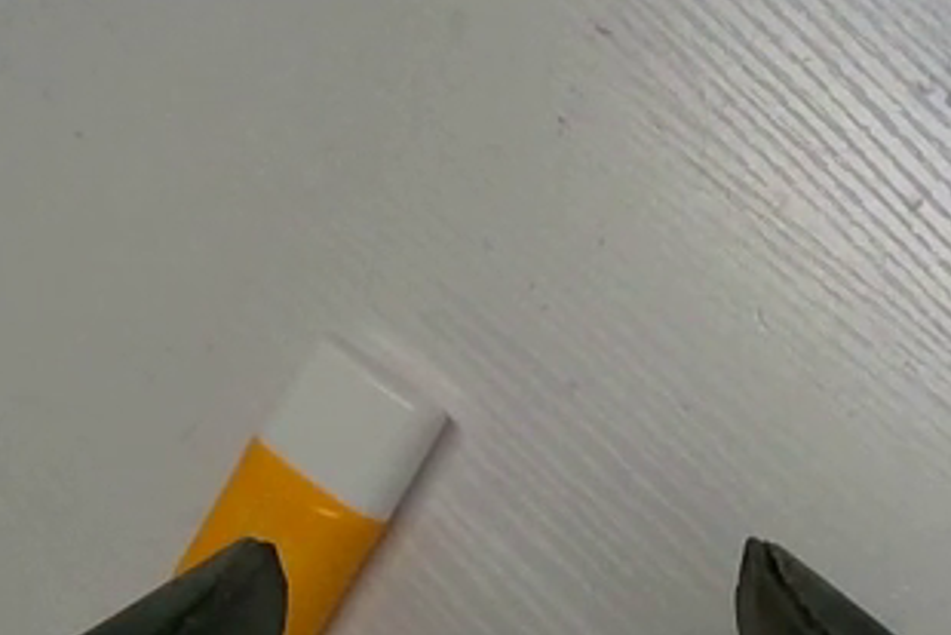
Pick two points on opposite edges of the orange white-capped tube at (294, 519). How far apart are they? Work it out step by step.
Actual span ≈ 3.4 cm
Opposite edges: (230, 481), (364, 562)
Span in the image = √((364 - 230)² + (562 - 481)²) = 157 px
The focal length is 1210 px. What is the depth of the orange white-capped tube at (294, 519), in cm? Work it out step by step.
Distance from the camera = focal length × actual span / span in the image = 1210 × 3.4 / 157 = 26.2 cm
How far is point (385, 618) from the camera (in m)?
0.267
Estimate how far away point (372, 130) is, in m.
0.272
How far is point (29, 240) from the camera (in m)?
0.295
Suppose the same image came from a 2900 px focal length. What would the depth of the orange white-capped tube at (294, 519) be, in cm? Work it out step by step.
Distance from the camera = focal length × actual span / span in the image = 2900 × 3.4 / 157 = 62.8 cm
